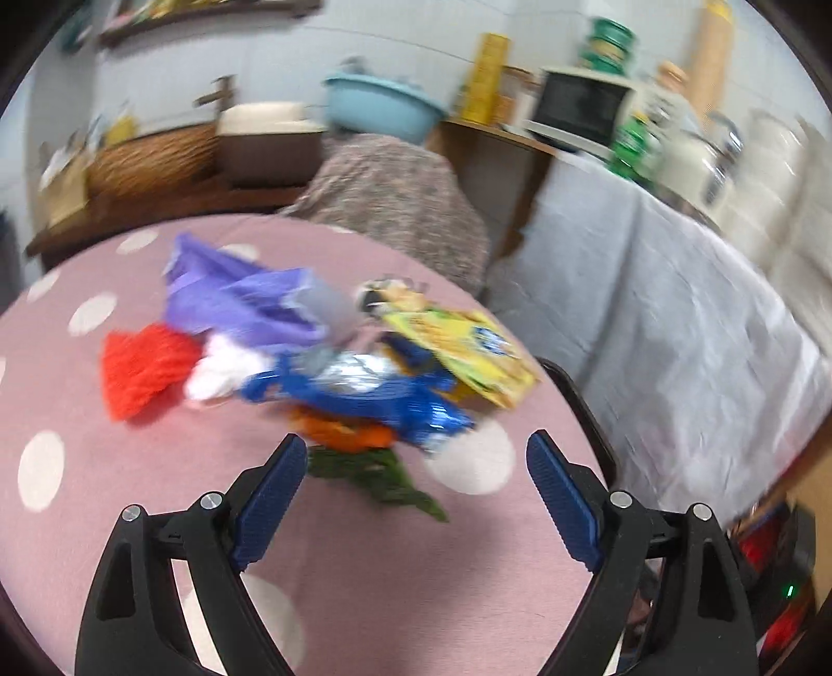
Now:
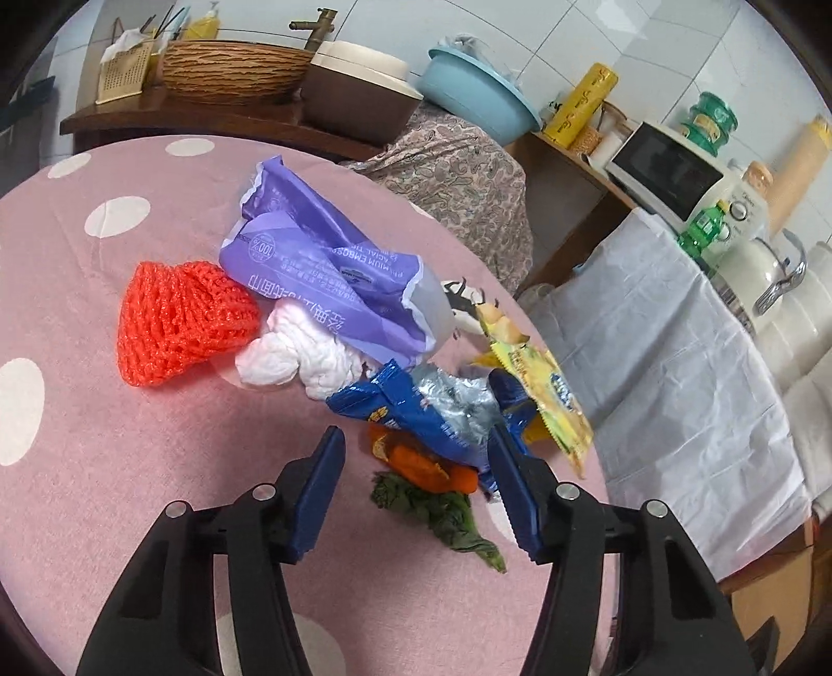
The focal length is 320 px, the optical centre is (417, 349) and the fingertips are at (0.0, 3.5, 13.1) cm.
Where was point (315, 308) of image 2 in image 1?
[228, 331]
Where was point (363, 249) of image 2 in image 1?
[257, 276]
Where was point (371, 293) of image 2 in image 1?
[271, 307]
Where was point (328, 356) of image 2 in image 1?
[250, 364]
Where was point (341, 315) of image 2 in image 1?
[247, 330]
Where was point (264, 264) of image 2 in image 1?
[188, 311]
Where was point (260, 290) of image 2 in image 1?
[190, 330]
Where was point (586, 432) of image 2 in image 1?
[527, 371]
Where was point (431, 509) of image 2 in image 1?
[358, 470]
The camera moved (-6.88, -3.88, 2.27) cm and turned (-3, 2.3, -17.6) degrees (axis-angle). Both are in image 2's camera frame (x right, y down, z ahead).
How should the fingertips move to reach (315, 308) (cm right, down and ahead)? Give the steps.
Same point in image 1: (228, 331)
Lens distortion: too large to triangulate
Estimated depth ≈ 15.4 cm
Right of the camera ≈ -5.1 cm
Down from the camera ≈ -2.0 cm
Offset = (right, down, depth) - fingertips = (-5.1, -2.0, 15.4) - (0.0, 3.5, 13.1) = (-5.1, -5.5, 2.3) cm
Would the fingertips close on that exact spot? no
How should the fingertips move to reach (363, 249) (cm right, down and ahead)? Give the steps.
Same point in image 1: (257, 276)
Lens distortion: too large to triangulate
Estimated depth ≈ 17.0 cm
Right of the camera ≈ -3.0 cm
Down from the camera ≈ -5.5 cm
Offset = (right, down, depth) - fingertips = (-3.0, -5.5, 17.0) - (0.0, 3.5, 13.1) = (-3.0, -9.0, 3.9) cm
Would the fingertips close on that exact spot? no
